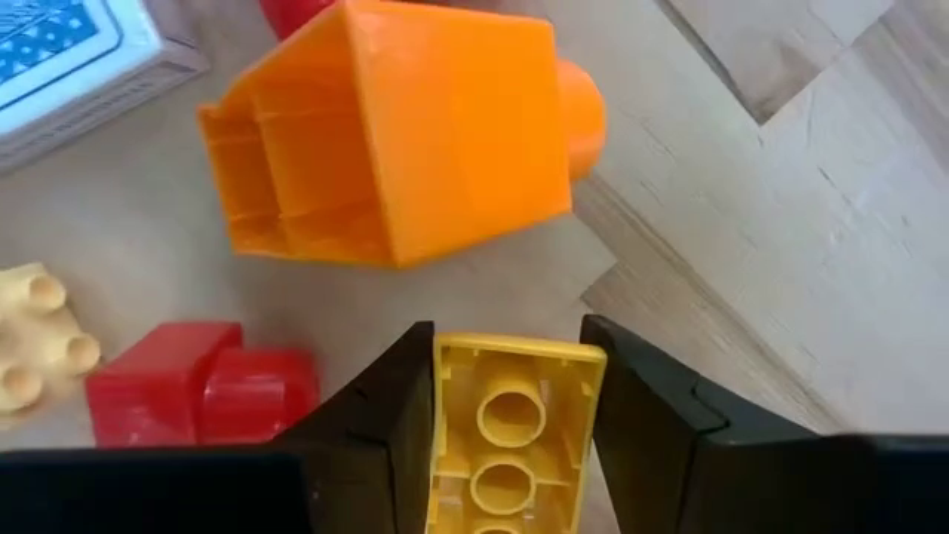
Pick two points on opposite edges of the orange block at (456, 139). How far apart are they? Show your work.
True size ~ 7.9 cm
Endpoints: (198, 118), (599, 151)
Apparent size = sqrt((599 - 198)**2 + (151 - 118)**2) = 402 px
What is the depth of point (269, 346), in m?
0.124
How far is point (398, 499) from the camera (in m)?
0.065
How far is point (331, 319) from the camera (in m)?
0.122
